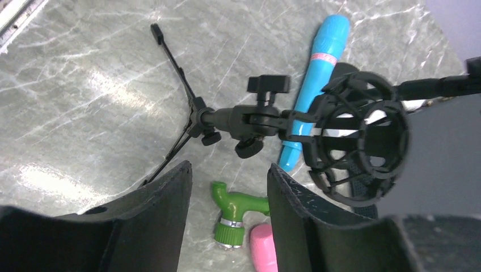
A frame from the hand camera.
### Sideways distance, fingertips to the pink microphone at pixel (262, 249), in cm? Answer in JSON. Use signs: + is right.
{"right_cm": 3.7}

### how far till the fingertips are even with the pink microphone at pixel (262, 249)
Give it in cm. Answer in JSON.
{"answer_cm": 0.9}

